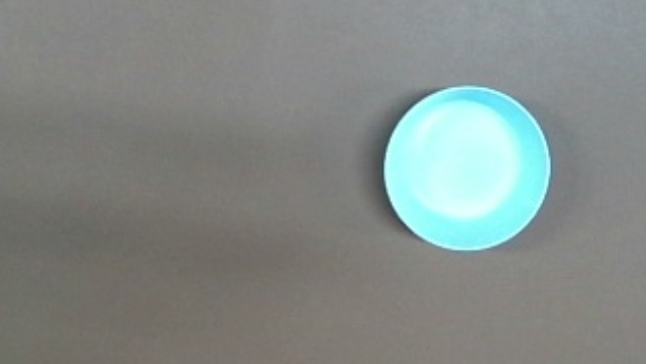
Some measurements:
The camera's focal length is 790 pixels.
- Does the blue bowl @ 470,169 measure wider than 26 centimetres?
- No
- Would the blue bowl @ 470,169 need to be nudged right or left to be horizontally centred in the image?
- Left
